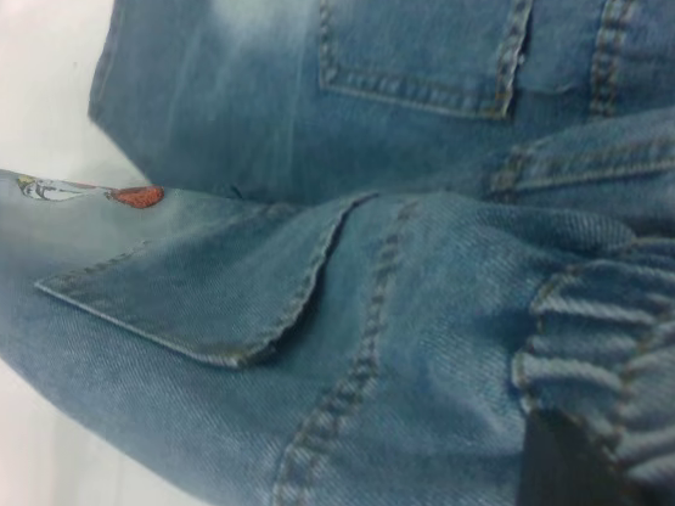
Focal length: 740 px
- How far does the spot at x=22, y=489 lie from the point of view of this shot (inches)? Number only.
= 24.4
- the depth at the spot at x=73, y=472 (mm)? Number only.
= 541
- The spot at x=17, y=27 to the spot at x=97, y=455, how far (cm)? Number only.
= 42.9
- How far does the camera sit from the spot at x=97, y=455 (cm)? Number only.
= 51.1
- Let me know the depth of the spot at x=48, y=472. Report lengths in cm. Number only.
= 57.9
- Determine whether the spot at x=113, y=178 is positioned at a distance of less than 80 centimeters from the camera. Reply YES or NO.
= YES
